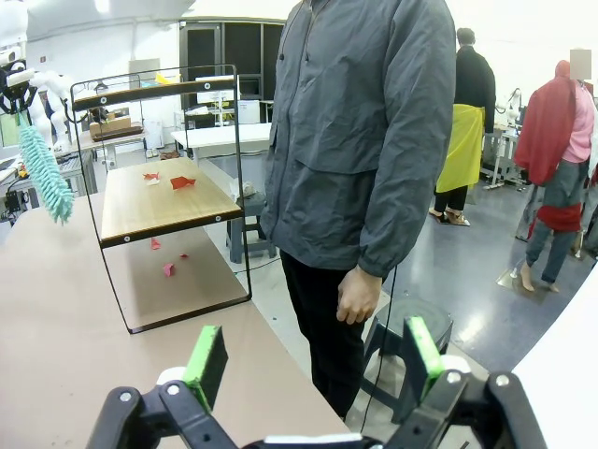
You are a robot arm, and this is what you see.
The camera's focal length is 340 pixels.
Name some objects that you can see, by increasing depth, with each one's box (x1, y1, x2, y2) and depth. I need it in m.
white table: [0, 198, 348, 449]; 0.418 m
red paper scrap: [170, 177, 195, 190]; 0.573 m
red paper scrap: [163, 264, 175, 277]; 0.615 m
gray plastic stool: [361, 298, 453, 424]; 1.168 m
red jacket: [515, 61, 576, 185]; 1.530 m
gray plastic stool: [226, 193, 277, 264]; 2.300 m
yellow cloth: [436, 105, 484, 193]; 2.464 m

